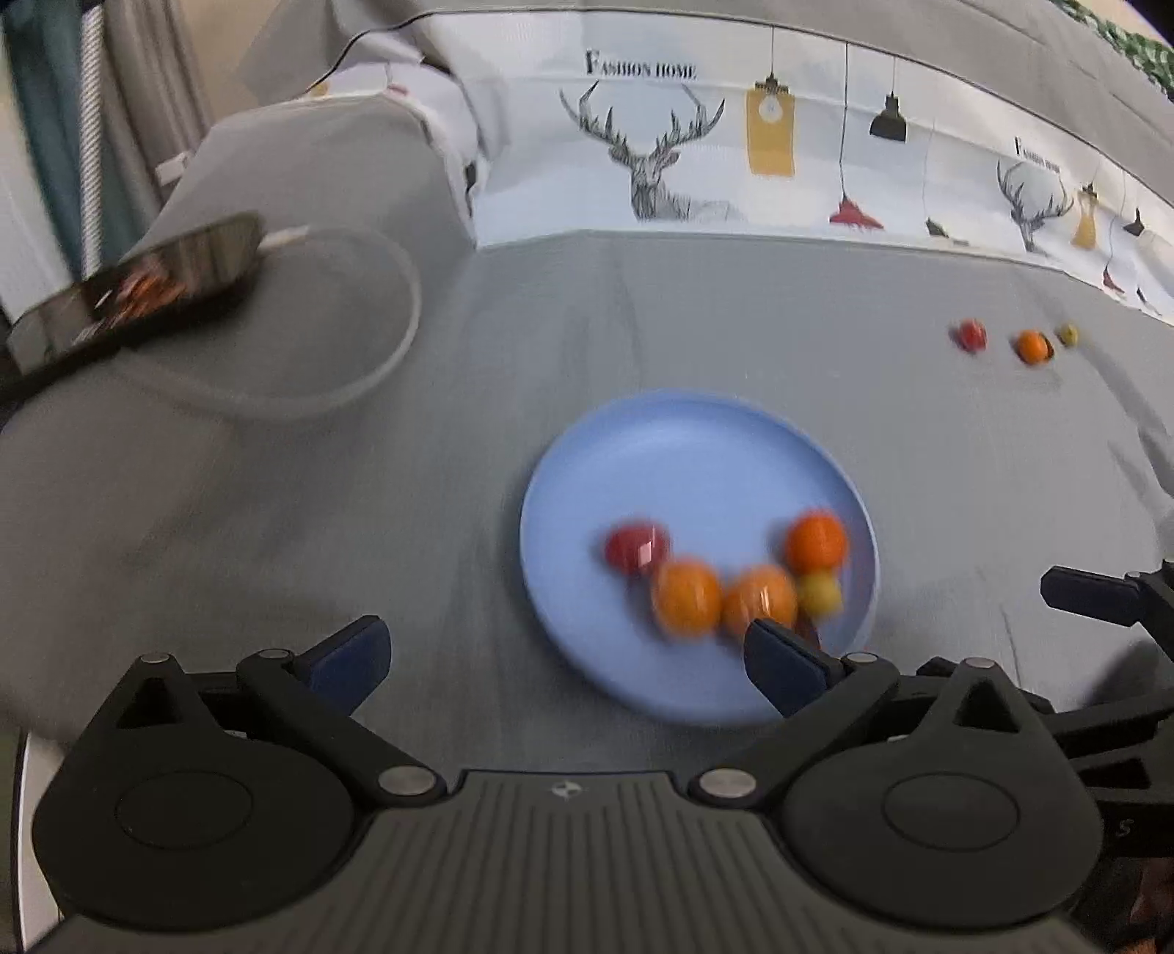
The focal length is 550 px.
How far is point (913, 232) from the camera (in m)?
0.539
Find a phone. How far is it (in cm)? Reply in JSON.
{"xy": [140, 294], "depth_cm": 17.2}
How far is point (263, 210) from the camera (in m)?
0.226
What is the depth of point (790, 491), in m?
0.315
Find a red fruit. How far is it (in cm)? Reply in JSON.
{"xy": [637, 547], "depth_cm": 27.4}
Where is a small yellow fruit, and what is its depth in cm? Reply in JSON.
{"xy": [819, 593], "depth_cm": 26.4}
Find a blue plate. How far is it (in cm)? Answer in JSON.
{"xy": [683, 456], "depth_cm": 33.0}
